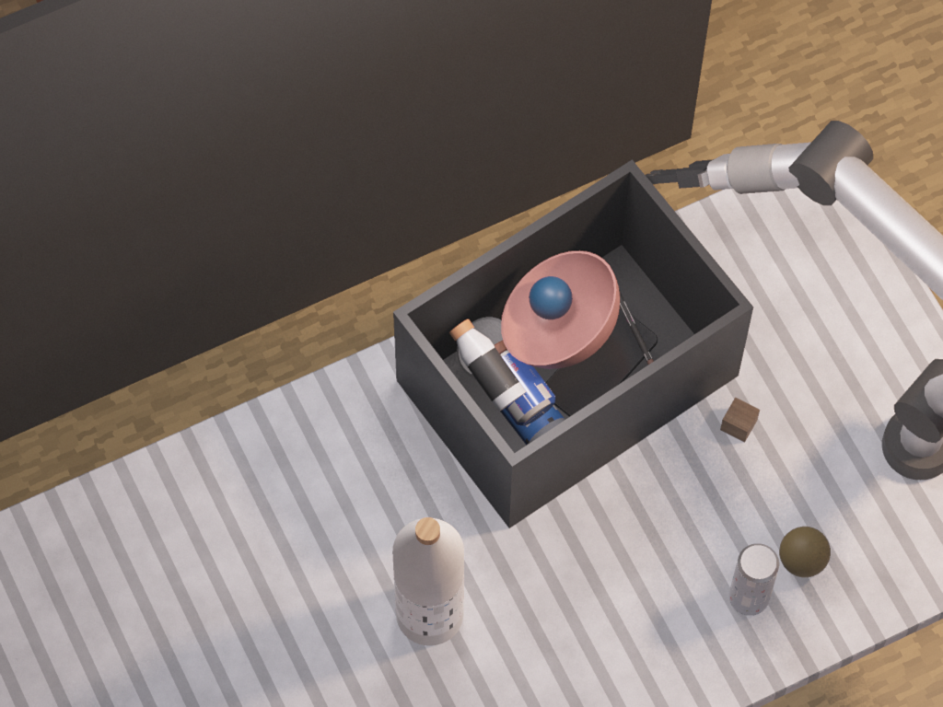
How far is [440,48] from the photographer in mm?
4137

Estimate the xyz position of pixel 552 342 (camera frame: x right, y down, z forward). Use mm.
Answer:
(105, -14, 3826)

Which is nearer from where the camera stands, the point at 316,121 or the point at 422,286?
the point at 316,121

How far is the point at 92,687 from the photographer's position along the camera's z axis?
12.401 ft

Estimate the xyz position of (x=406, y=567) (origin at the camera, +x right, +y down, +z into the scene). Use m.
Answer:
(-0.079, 0.261, 3.588)

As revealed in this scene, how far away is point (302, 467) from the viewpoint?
12.812 ft

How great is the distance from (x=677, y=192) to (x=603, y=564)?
3.500 ft

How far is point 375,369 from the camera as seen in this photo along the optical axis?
3963 mm

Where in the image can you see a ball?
(805, 551)

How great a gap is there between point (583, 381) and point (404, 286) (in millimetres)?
857

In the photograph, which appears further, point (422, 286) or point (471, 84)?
point (422, 286)

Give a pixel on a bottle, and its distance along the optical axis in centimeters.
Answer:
(428, 581), 358.8 centimeters

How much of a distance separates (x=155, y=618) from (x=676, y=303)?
0.82 m

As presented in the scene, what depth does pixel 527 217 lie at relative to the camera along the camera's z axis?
474.0cm

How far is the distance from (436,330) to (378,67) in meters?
0.45

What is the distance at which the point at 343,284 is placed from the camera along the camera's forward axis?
4.66m

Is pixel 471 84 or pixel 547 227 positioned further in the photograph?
pixel 471 84

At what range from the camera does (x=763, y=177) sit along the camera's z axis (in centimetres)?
374.5

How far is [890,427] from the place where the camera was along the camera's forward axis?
389.5 centimetres
